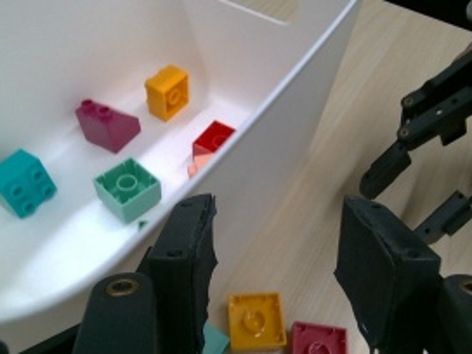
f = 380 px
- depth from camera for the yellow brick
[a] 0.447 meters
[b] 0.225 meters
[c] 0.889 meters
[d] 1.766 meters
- [b]
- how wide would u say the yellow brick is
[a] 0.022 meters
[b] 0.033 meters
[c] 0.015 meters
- [b]
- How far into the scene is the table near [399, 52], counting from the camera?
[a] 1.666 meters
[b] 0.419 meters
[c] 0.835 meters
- [b]
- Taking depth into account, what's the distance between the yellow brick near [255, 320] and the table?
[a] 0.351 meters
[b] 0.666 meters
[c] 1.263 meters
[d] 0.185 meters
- [a]
